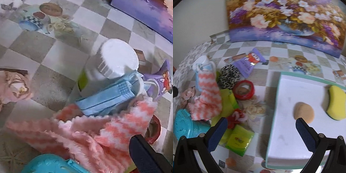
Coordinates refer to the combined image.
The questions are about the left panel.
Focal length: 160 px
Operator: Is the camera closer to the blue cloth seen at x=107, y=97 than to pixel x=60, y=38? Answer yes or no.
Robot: yes
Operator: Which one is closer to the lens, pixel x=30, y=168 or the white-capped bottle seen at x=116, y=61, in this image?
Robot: pixel x=30, y=168
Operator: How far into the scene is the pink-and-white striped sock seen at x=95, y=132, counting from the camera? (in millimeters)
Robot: The camera is 191 millimeters from the pink-and-white striped sock seen at x=95, y=132.
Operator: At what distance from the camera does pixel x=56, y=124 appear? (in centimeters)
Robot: Roughly 19 centimeters from the viewpoint.
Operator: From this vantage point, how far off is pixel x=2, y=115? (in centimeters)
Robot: Maybe 21 centimeters.
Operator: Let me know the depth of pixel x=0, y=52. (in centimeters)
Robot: Its depth is about 25 centimeters.
